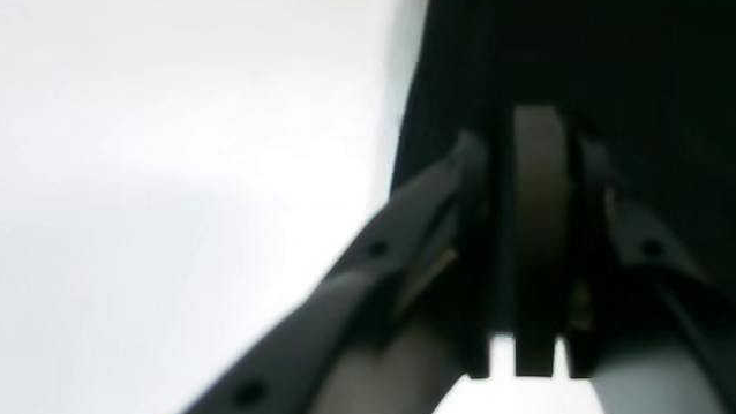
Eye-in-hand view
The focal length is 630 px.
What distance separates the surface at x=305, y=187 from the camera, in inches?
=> 6 in.
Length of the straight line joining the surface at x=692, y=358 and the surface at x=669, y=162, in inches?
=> 5 in.
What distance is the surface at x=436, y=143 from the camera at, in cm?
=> 17 cm.
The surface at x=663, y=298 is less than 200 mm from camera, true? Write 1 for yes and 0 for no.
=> 1
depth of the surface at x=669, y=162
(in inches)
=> 7 in.
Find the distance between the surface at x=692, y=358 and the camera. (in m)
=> 0.06 m.
